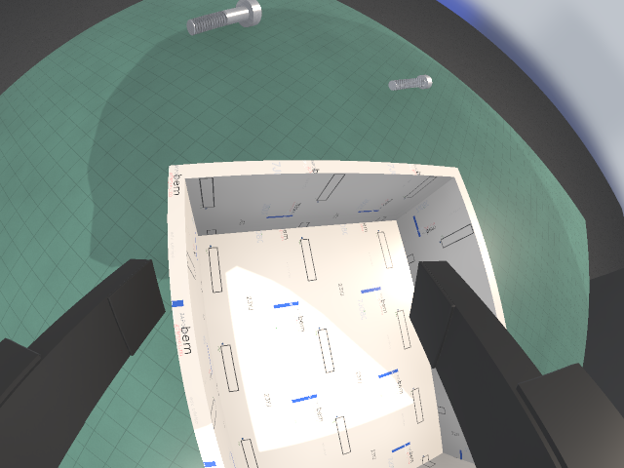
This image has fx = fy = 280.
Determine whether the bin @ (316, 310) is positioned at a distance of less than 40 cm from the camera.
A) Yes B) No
A
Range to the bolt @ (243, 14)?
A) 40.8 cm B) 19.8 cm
B
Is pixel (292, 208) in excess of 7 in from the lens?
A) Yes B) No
B
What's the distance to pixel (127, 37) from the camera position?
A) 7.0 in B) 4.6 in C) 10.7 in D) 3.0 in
A
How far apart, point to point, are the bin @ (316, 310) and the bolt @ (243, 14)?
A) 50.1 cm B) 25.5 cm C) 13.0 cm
B
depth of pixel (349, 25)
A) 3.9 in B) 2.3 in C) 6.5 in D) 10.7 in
D
